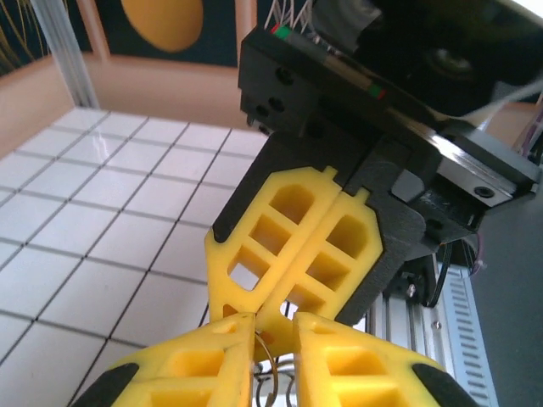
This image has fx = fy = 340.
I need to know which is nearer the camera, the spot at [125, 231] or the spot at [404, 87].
The spot at [404, 87]
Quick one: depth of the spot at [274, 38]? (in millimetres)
105 millimeters
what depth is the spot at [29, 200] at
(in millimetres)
564 millimeters
